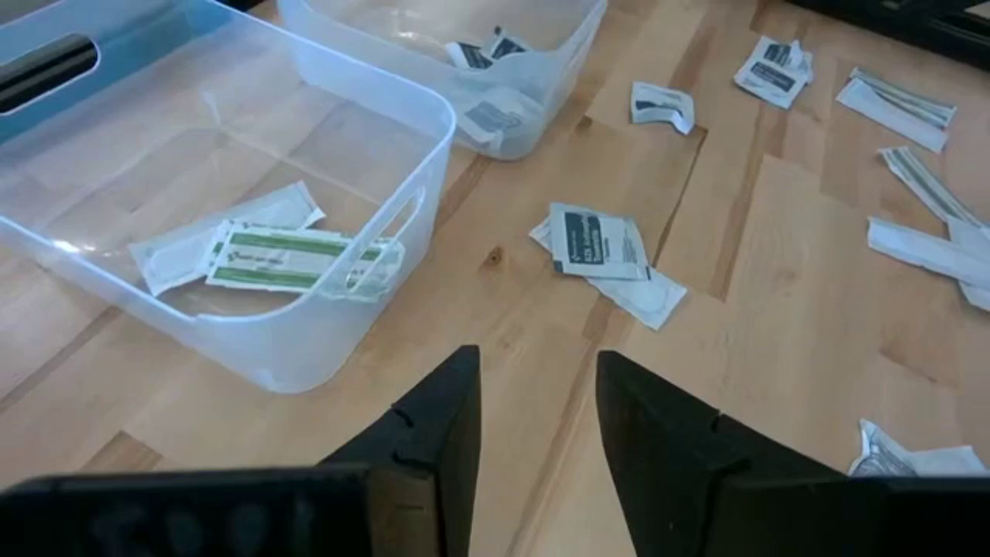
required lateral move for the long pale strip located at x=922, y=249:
right
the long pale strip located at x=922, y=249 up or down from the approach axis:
down
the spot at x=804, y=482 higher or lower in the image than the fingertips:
lower
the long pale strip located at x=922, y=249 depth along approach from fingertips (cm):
22
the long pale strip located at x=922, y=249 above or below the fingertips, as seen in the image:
above
